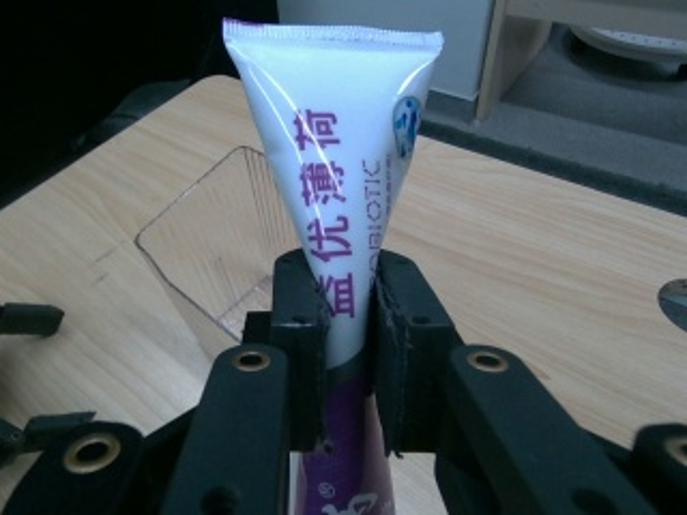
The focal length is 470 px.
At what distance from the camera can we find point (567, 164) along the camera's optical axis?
1.339 meters

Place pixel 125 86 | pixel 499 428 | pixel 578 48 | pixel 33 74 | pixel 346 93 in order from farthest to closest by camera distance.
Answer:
1. pixel 578 48
2. pixel 125 86
3. pixel 33 74
4. pixel 346 93
5. pixel 499 428

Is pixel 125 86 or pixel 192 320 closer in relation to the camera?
pixel 192 320

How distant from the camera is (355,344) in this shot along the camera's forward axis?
3.60 inches

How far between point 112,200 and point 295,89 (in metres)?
0.414

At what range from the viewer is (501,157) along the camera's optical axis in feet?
4.528

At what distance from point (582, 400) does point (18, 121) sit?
61.91 inches

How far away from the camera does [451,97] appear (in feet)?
4.899

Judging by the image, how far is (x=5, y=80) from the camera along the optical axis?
1.208 meters

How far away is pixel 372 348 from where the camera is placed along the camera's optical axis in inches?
3.72

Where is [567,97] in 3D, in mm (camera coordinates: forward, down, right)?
(1548, -509, 708)

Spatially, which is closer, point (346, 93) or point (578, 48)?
point (346, 93)

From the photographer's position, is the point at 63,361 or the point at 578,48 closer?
the point at 63,361

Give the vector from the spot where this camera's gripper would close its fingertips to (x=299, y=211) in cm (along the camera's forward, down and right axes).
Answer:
(-2.8, -1.5, -0.6)

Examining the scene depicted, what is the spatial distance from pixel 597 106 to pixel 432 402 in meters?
1.694

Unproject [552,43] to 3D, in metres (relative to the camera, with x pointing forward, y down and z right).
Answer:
(1.779, -0.783, 0.761)

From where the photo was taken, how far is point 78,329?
34.0 cm

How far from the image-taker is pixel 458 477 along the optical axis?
0.236 ft

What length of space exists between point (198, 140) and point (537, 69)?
1528 mm

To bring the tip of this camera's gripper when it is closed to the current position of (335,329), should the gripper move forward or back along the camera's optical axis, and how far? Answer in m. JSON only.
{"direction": "back", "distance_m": 0.023}

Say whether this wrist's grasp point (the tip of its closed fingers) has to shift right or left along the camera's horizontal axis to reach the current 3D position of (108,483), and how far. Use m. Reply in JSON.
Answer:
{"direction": "left", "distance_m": 0.024}

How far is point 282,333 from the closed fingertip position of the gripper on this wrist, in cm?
3.9

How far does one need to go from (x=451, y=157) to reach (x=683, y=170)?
1.160 meters

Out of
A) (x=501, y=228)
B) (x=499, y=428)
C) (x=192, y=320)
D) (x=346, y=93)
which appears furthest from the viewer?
(x=501, y=228)

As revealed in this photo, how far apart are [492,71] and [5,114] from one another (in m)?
1.413

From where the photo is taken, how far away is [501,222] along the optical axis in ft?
1.278

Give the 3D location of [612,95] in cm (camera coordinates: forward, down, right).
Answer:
(153.7, -50.8, 83.8)
